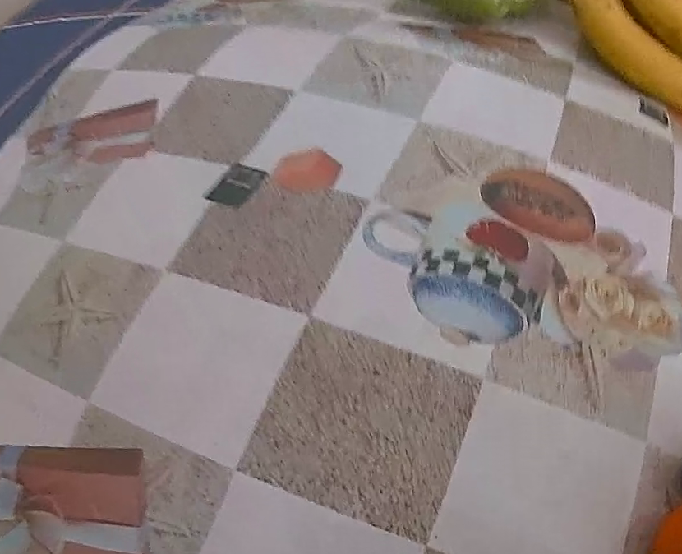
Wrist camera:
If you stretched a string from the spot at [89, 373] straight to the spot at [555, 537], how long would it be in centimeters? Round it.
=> 18 cm.
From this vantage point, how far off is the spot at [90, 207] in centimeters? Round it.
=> 23 cm.
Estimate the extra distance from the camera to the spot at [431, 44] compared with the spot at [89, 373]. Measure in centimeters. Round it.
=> 11 cm.
